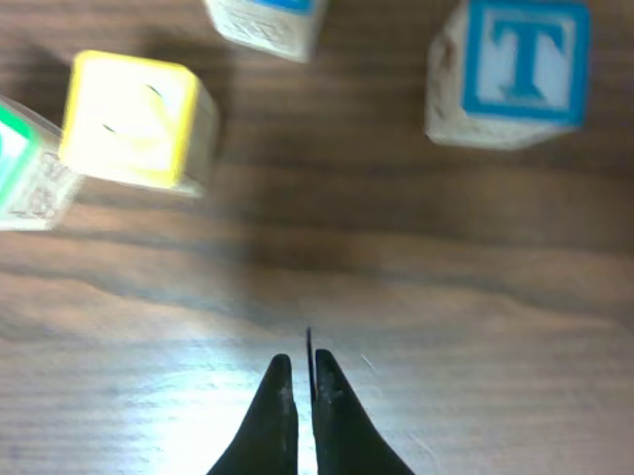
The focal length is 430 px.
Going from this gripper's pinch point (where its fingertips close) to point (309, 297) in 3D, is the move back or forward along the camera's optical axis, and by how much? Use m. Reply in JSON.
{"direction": "forward", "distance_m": 0.043}

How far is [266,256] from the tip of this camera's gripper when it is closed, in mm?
52

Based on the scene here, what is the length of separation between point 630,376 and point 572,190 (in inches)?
2.45

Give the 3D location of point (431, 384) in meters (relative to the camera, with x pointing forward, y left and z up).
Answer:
(0.139, -0.036, -0.047)

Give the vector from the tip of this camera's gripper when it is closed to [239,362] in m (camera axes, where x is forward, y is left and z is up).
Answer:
(0.042, 0.019, -0.006)

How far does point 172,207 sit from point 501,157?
106 millimetres

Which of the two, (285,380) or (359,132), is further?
(359,132)

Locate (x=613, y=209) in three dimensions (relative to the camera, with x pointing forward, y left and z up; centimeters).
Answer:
(14.1, -9.4, 0.9)

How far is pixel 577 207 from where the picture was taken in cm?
14.0

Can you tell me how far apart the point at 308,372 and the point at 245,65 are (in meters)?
0.099

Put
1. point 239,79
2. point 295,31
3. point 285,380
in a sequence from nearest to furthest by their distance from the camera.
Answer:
point 285,380, point 295,31, point 239,79

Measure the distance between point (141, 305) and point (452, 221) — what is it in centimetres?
10.3

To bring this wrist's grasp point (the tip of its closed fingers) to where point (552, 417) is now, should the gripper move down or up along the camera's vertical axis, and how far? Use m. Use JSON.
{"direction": "down", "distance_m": 0.023}

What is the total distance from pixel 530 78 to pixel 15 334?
0.169 m

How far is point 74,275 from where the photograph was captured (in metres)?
0.135

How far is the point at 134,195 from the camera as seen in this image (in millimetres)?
135

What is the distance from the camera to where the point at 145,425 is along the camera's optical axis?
0.136m

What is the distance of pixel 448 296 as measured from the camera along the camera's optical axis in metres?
0.139

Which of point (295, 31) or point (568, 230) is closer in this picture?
point (295, 31)

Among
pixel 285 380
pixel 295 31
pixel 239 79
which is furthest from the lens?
pixel 239 79

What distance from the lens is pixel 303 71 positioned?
13.6cm

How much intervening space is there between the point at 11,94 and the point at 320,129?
10.2cm

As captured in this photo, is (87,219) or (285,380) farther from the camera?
(87,219)

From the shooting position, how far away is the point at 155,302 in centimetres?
13.6

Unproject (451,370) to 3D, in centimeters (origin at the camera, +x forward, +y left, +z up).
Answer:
(13.9, -4.3, -4.2)

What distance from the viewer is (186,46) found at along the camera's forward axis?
0.135 m

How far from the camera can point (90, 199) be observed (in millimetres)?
134
